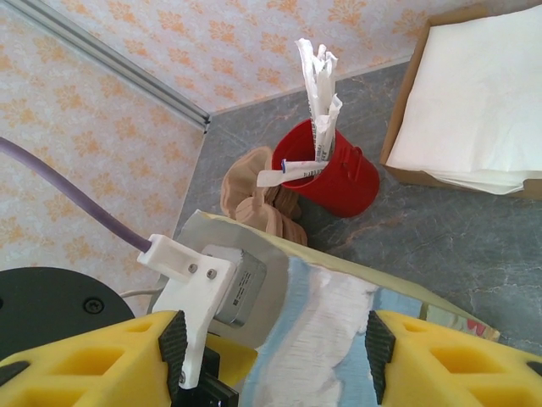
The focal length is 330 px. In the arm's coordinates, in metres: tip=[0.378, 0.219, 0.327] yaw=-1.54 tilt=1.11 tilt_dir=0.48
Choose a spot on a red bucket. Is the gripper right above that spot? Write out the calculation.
Red bucket: at (345, 188)
Spot straight below the gripper: (496, 359)
Offset right in the picture: about -0.099 m
Offset up in the picture: about 0.188 m
Picture right, in the arm's axes = (cos(yaw), sin(yaw)) = (cos(-1.54), sin(-1.54)) = (0.031, -1.000)
Picture up, in the arm's axes = (-sin(yaw), cos(yaw)) = (1.000, 0.031)
Move = offset right * picture right + offset up * picture up = -0.099 * (0.031, -1.000) + 0.188 * (1.000, 0.031) = (0.185, 0.105) m
Target = tip + move = (0.378, 0.219) + (0.185, 0.105) = (0.563, 0.324) m
Length of the move = sqrt(0.185^2 + 0.105^2) = 0.213 m
Lined up (within 0.02 m)? 0.213 >= 0.02, so no
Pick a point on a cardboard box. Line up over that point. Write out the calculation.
Cardboard box: at (411, 175)
Spot straight below the gripper: (496, 359)
Offset right in the picture: about -0.028 m
Offset up in the picture: about 0.192 m
Picture right, in the arm's axes = (cos(yaw), sin(yaw)) = (cos(-1.54), sin(-1.54)) = (0.031, -1.000)
Picture up, in the arm's axes = (-sin(yaw), cos(yaw)) = (1.000, 0.031)
Move = offset right * picture right + offset up * picture up = -0.028 * (0.031, -1.000) + 0.192 * (1.000, 0.031) = (0.191, 0.034) m
Target = tip + move = (0.378, 0.219) + (0.191, 0.034) = (0.569, 0.253) m
Length of the move = sqrt(0.191^2 + 0.034^2) = 0.194 m
Lined up before moving (within 0.02 m)? 0.194 >= 0.02, so no
